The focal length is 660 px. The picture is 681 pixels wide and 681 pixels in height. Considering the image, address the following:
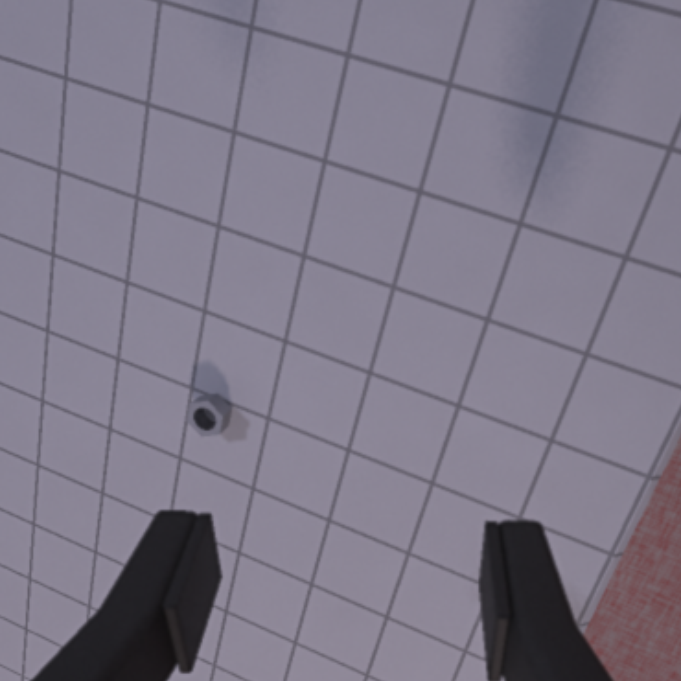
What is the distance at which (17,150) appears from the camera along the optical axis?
0.173 meters

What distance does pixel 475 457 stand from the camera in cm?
15.7

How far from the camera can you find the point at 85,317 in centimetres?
18.4

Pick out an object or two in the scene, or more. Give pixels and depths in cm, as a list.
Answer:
- nut [203,420]: 17.9 cm

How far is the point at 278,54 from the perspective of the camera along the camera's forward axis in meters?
0.141

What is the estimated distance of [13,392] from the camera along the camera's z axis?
0.663 ft

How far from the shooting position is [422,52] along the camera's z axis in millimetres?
131

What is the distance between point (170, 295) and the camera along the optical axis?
0.563 ft
